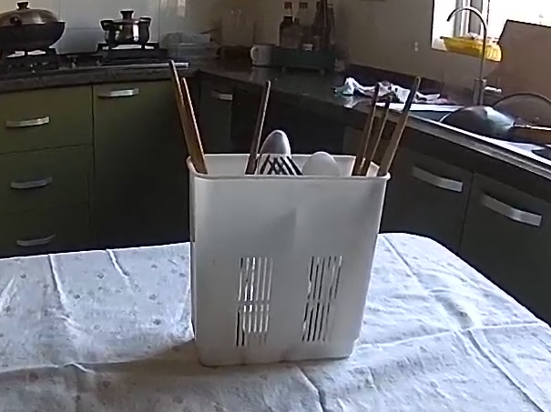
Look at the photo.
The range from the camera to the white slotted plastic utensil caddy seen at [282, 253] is 15.9 in.
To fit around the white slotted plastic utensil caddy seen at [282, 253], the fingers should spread 5.4 in.
